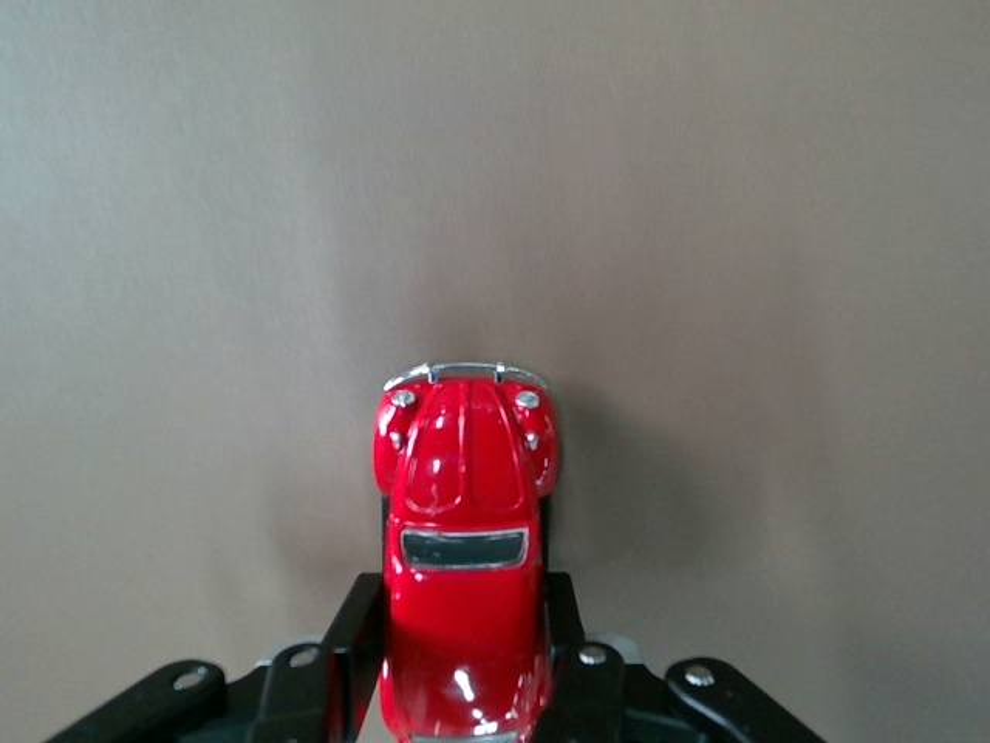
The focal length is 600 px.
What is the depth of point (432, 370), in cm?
15.7
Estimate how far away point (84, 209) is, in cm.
15.2
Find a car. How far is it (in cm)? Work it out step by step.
Position in the image: (466, 432)
Edge pixels: (384, 552), (543, 552)
Size in pixels = 543 − 384 = 159 px
Physical size ≈ 3.5 cm
Distance from the camera = focal length × physical size / size in pixels = 600 × 3.5 / 159 = 13.2 cm
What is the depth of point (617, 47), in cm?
15.3
